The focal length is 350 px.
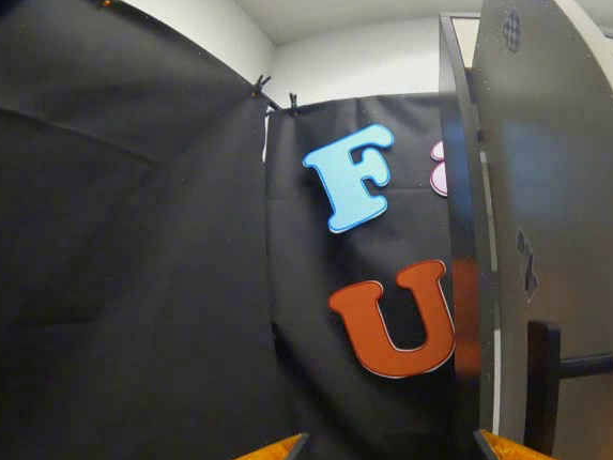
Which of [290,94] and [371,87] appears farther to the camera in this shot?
[371,87]

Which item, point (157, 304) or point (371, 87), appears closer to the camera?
point (157, 304)

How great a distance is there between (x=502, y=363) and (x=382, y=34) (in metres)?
1.688

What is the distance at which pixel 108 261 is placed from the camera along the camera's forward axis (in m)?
0.548

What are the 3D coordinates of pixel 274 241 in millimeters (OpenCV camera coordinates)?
(-90, 33, 961)

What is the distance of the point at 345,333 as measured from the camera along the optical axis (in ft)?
2.873

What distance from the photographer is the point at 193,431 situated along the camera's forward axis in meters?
0.578

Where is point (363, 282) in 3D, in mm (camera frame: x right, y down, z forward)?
(147, 157, 887)

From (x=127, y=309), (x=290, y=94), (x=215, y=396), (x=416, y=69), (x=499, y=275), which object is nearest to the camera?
(x=499, y=275)

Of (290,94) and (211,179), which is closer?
(211,179)

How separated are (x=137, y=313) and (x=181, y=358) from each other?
14.0 cm

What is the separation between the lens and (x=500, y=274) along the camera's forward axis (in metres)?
0.304

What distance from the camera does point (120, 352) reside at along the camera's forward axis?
1.714ft

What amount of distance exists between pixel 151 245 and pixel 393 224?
1.943ft

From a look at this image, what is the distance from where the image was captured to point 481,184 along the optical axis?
32.2 cm

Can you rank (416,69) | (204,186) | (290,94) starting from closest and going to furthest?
(204,186)
(290,94)
(416,69)

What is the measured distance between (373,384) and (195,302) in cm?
52.8

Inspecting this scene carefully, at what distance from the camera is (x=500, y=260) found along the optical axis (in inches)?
12.16

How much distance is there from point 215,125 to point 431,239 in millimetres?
644

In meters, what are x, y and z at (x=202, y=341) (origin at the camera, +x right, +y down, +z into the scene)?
(-0.233, 0.253, 0.683)

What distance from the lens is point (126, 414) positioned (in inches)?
19.02

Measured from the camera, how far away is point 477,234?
0.315 m

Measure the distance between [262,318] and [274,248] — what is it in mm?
217
